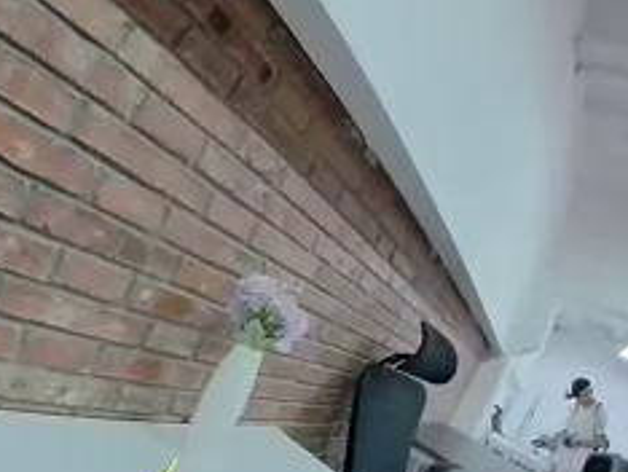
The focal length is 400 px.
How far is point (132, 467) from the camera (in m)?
0.549
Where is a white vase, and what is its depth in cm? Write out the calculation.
Location: (229, 390)
Endpoints: (208, 431), (249, 349)
Apparent size = √((249 - 208)² + (431 - 349)²) = 92 px
True size ≈ 16.2 cm
Depth = focal length · true size / apparent size = 400 · 16.2 / 92 = 70.4 cm
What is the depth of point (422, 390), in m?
1.509
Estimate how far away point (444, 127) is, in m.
0.858
